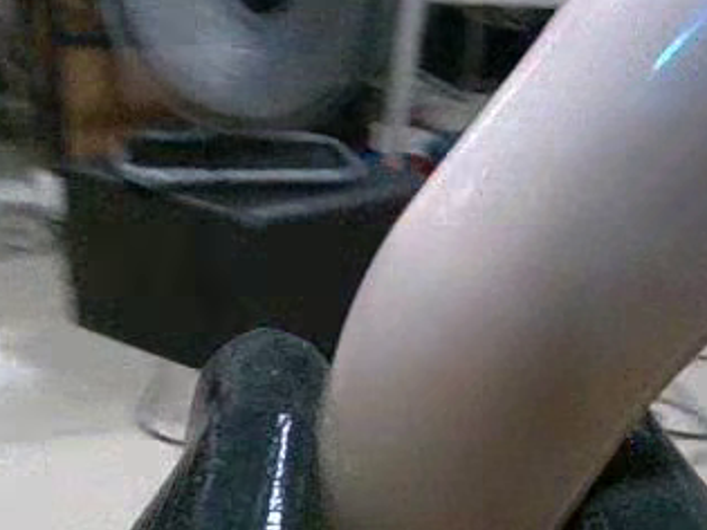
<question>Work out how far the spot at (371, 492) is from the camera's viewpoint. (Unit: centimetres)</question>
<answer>6.5 cm.</answer>
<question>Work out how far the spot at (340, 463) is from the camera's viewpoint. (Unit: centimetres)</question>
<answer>6.7 cm.</answer>
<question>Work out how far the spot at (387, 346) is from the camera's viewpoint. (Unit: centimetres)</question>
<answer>6.4 cm.</answer>
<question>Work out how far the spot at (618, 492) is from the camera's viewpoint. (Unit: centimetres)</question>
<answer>6.5 cm.</answer>
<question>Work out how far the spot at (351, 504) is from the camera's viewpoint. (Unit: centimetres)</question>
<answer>6.7 cm.</answer>
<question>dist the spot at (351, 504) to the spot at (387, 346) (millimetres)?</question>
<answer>12 mm.</answer>
